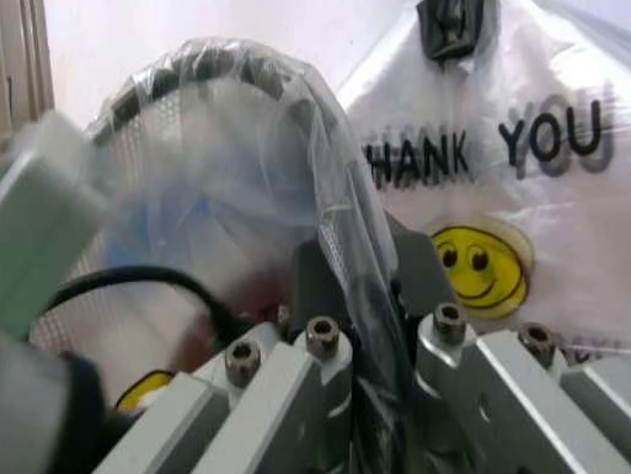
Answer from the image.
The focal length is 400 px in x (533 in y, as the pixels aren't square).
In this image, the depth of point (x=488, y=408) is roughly 8.1 cm.
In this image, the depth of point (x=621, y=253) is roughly 29.3 cm.
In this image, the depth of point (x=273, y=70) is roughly 13.2 cm.
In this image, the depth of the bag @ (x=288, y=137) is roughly 13.2 cm.
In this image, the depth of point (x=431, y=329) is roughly 9.6 cm.
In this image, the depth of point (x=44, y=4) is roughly 76.5 cm.
